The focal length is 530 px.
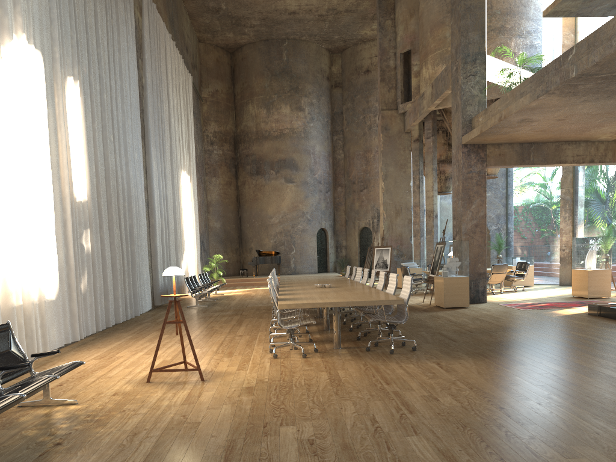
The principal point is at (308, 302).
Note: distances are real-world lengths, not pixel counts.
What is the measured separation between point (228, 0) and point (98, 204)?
50.1 ft

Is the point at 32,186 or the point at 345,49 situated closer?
the point at 32,186

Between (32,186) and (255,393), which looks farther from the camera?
(32,186)

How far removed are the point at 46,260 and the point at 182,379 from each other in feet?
10.6

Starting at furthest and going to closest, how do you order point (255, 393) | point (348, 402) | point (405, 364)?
point (405, 364), point (255, 393), point (348, 402)

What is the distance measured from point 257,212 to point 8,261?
20.2m

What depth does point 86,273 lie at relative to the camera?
9235 millimetres

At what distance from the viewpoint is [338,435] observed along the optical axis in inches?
158

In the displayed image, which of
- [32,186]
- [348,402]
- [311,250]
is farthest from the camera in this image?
[311,250]

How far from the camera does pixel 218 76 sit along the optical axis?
25.9 meters

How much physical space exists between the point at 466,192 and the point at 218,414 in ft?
33.0

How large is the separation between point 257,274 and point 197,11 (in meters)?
11.4

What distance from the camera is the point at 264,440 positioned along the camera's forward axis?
13.0 ft

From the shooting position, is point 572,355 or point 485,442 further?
point 572,355

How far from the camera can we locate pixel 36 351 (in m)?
7.09

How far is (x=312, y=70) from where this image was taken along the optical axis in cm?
2577

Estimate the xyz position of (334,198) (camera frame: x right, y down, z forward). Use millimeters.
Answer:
(1412, -5469, 27887)

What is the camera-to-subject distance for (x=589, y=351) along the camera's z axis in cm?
684

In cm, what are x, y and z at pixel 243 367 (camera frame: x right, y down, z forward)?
(-80, 80, 657)

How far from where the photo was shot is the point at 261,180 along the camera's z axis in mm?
25996

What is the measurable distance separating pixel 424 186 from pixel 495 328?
738 inches

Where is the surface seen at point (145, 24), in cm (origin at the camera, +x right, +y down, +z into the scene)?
(-434, -745, 1416)

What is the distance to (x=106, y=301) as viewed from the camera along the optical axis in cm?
1013
